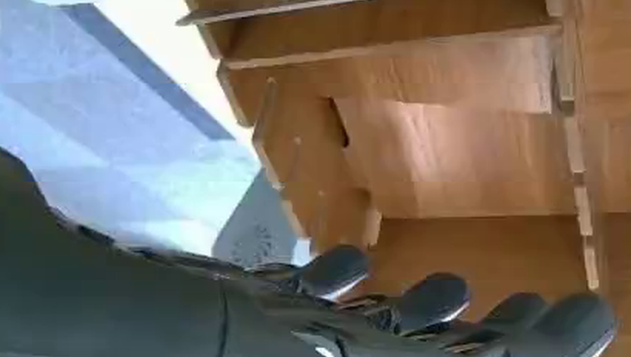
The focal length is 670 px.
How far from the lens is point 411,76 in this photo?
0.717 ft

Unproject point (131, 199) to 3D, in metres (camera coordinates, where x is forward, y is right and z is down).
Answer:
(2.712, -0.679, 0.073)

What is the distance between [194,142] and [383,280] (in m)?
1.941

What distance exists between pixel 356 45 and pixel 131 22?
7.17 inches

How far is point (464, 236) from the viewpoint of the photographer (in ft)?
0.885

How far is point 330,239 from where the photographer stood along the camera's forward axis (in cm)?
26.1

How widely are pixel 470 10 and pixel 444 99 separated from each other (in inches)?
2.04

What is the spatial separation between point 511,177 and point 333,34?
0.337ft

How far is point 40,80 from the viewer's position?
199.3 cm

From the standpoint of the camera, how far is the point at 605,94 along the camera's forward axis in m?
0.198

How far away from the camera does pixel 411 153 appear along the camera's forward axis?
0.260m

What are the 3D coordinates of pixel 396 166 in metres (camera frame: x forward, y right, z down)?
(0.268, 0.033, -0.005)

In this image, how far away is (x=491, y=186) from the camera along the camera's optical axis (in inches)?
10.12

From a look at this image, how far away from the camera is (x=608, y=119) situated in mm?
204

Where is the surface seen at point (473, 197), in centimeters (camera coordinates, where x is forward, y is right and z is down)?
(26.4, 6.4, 0.8)

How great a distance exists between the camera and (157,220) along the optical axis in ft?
9.450

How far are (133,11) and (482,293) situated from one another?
0.204 metres
